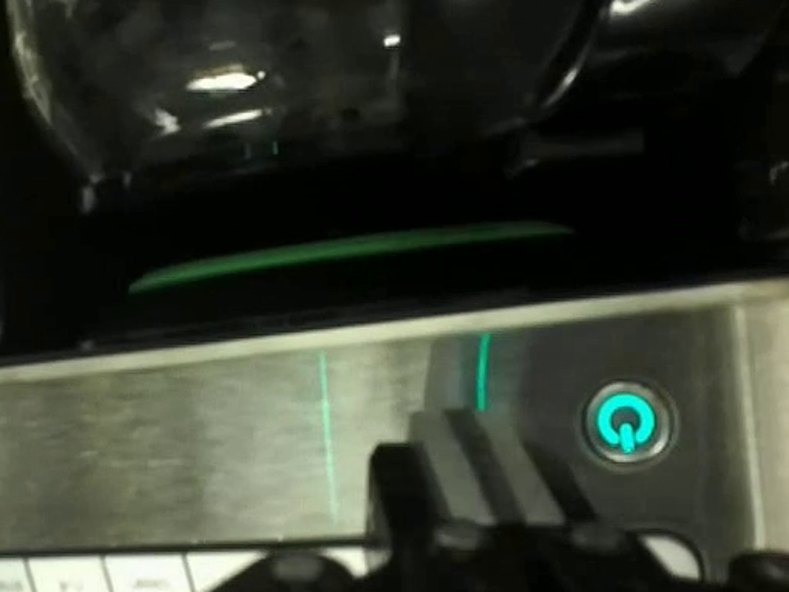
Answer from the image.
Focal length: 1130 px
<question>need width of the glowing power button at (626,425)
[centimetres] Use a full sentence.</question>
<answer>The true width of the glowing power button at (626,425) is 1.2 centimetres.</answer>
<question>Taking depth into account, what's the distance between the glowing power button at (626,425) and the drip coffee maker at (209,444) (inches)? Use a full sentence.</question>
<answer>In the real scene, the glowing power button at (626,425) and the drip coffee maker at (209,444) are separated by 2.7 inches, point to point.</answer>
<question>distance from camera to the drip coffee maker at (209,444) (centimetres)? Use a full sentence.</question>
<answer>Looking through the camera, the drip coffee maker at (209,444) is about 19.3 centimetres away.</answer>
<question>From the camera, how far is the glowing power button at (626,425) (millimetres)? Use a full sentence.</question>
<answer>The glowing power button at (626,425) appears at a camera distance of 164 millimetres.</answer>
